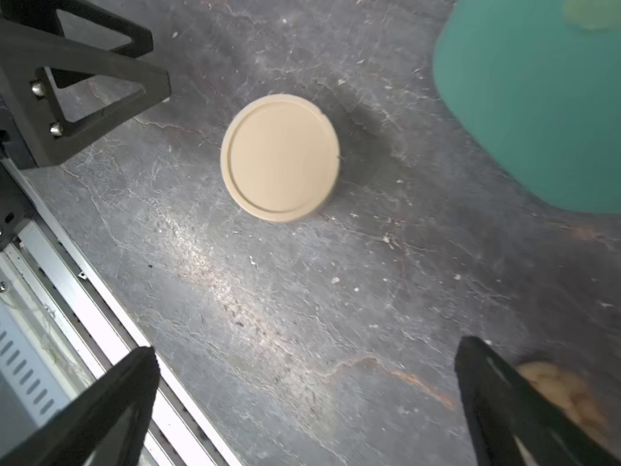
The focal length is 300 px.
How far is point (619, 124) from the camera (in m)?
0.145
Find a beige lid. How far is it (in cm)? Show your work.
Location: (282, 148)
Edge pixels: (222, 146), (338, 169)
Apparent span = sqrt((338 - 222)^2 + (169 - 146)^2) = 118 px
Actual span ≈ 7.9 cm
Depth = focal length * actual span / apparent span = 300 * 7.9 / 118 = 20.1 cm
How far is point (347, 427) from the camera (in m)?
0.253
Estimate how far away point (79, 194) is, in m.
0.293
